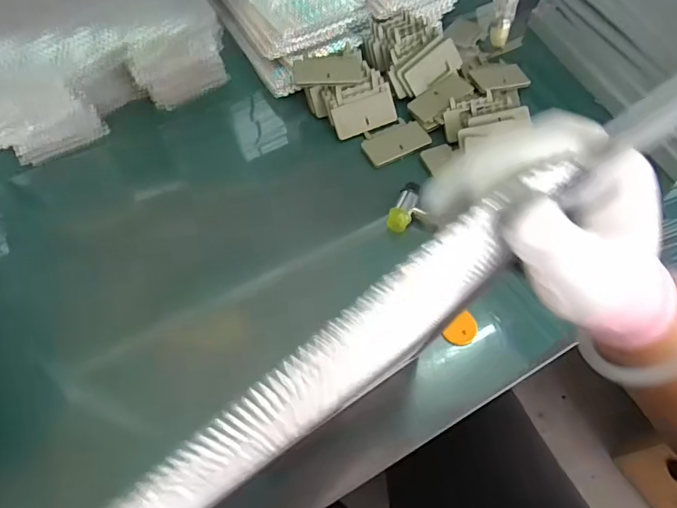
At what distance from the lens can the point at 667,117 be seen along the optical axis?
0.166 m

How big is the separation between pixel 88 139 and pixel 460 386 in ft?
1.793

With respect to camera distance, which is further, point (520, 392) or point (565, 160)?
point (520, 392)

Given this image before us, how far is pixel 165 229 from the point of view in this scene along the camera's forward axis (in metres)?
0.735

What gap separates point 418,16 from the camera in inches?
26.33

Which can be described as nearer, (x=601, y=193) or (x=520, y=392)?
(x=601, y=193)

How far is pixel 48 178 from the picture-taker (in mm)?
643

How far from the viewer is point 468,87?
639 millimetres

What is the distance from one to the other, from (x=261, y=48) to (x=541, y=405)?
102.0cm

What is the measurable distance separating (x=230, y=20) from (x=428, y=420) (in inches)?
23.44

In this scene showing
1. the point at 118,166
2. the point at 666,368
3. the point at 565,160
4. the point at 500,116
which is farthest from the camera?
the point at 118,166

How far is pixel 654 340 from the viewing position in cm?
24.0

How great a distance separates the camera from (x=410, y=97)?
25.44 inches

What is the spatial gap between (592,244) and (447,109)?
46.2 centimetres

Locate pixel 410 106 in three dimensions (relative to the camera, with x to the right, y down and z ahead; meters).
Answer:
(0.096, -0.194, 0.634)

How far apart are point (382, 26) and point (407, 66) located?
0.070 meters

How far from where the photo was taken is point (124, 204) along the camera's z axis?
69.6cm

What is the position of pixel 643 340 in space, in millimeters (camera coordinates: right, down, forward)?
(157, 45, 240)

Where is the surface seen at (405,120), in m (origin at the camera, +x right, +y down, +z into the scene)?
(0.090, -0.178, 0.644)

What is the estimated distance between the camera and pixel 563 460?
1128mm

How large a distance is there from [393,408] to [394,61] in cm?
43.9

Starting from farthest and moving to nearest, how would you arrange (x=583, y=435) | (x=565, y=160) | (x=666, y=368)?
(x=583, y=435)
(x=666, y=368)
(x=565, y=160)

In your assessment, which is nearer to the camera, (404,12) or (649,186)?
(649,186)
